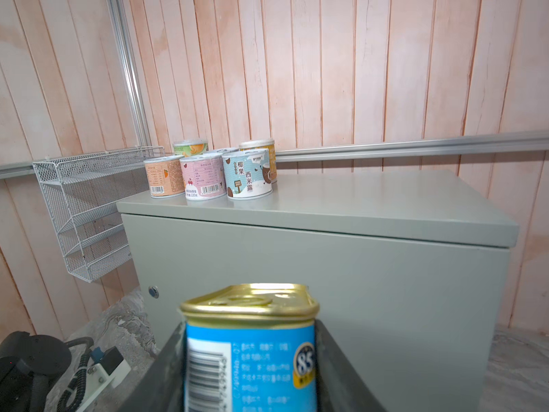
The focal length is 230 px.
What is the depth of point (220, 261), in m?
0.352
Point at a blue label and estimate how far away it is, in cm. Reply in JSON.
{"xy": [250, 368], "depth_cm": 6.8}
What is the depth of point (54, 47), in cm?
62.5
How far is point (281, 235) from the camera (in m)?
0.289
